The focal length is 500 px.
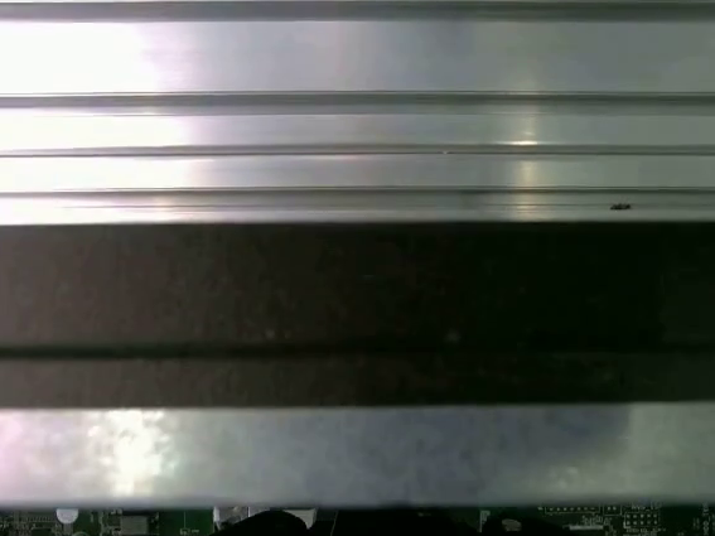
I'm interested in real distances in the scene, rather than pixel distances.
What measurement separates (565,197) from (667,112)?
5.5cm

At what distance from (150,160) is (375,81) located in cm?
10.0

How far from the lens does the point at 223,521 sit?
0.574 ft

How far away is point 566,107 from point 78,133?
20.5 centimetres

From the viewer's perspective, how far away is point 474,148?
21.1 cm

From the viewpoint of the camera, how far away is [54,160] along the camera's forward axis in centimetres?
20.9

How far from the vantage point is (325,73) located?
20.8 centimetres

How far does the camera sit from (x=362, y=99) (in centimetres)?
20.9

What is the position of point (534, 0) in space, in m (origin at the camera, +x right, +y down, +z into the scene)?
(0.074, -0.111, 0.210)

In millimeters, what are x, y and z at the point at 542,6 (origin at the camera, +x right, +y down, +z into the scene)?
(78, -110, 211)

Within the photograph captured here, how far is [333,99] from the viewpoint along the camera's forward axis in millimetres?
209

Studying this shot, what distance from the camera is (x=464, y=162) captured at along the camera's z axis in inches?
8.33

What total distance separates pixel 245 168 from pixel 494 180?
4.14 inches

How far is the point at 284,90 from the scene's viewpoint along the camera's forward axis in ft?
0.683

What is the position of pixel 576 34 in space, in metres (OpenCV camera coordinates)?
(0.092, -0.098, 0.211)

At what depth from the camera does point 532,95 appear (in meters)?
0.209

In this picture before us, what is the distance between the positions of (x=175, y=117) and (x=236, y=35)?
0.042 metres

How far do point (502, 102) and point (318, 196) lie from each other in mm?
86
